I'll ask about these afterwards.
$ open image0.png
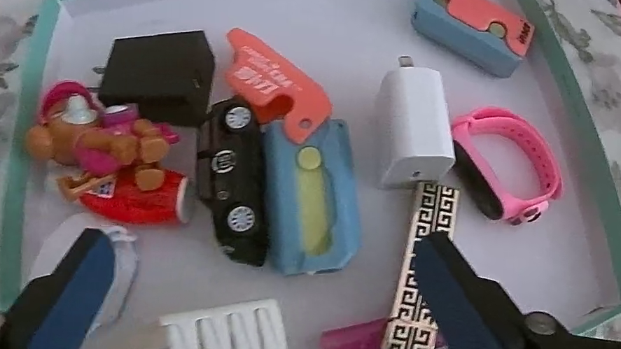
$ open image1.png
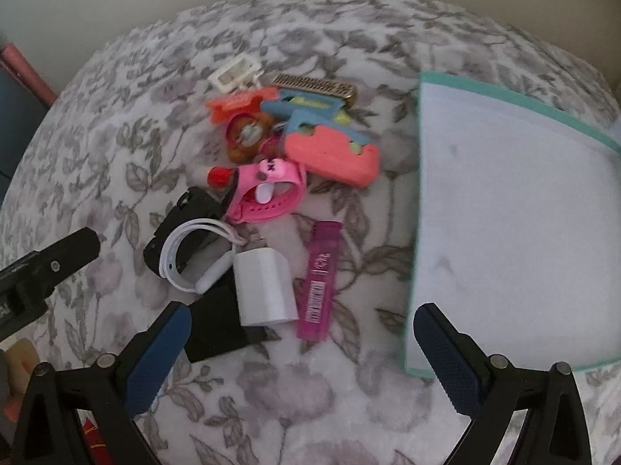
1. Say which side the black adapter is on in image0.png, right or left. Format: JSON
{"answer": "left"}
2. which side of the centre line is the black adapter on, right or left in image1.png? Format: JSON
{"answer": "left"}
